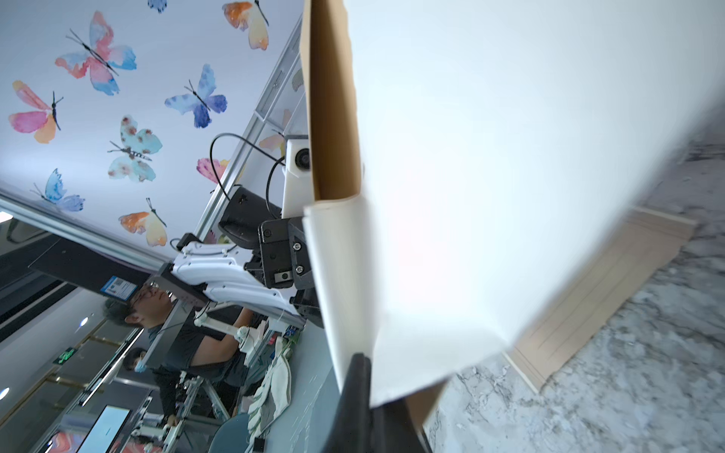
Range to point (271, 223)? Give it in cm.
23.4
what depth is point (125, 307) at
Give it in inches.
49.3
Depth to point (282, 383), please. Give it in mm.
698
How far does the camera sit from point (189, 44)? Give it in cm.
59.7
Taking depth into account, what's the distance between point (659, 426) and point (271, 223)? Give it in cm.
32.0
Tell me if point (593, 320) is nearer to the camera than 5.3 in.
no
